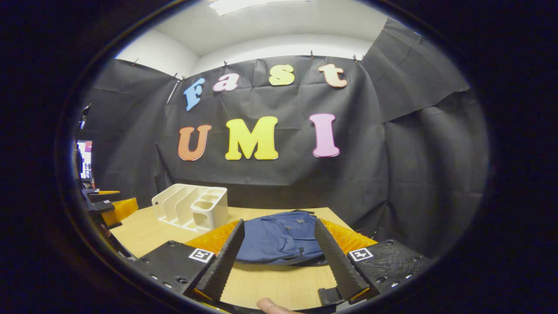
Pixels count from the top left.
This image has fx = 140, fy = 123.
<question>Depth reading at pixel (250,111)?
(a) 1770 millimeters (b) 3570 millimeters (c) 878 millimeters</question>
<answer>c</answer>
<question>Would pixel (251,92) be more than 500 millimeters from the camera in this shot?
(a) No (b) Yes</question>
<answer>b</answer>
<question>Estimate the distance between the camera and pixel (314,265).
(a) 311 millimeters (b) 75 millimeters (c) 153 millimeters (d) 634 millimeters</question>
<answer>a</answer>
<question>Could you estimate how far pixel (347,111) is from the camera?
(a) 414 millimeters (b) 749 millimeters</question>
<answer>b</answer>
<question>Along the viewing direction, how far away is pixel (338,209)?
(a) 395 millimeters (b) 1641 millimeters (c) 806 millimeters (d) 3343 millimeters</question>
<answer>c</answer>
